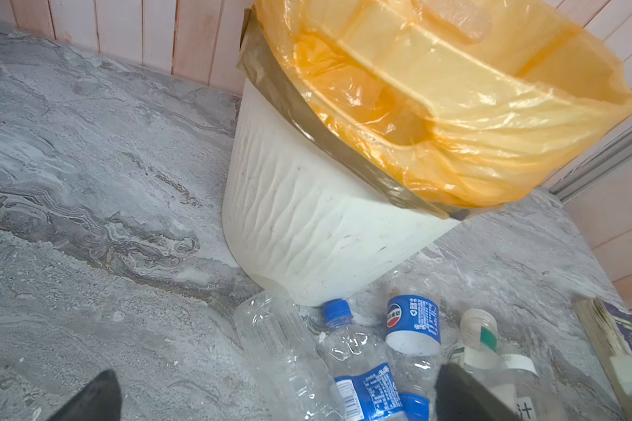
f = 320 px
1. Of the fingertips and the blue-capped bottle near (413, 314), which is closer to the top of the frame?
the blue-capped bottle near (413, 314)
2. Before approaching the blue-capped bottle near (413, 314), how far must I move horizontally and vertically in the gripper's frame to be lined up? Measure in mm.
154 millimeters to the right, then 177 millimeters down
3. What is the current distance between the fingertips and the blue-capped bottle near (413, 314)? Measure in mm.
310 millimeters
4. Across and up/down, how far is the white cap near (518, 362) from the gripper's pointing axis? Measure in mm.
284 millimeters to the right, then 236 millimeters down
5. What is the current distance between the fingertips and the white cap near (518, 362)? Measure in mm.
416 millimeters
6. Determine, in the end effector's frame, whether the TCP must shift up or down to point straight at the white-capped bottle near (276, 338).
down
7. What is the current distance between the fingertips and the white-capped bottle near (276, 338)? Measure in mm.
206 millimeters
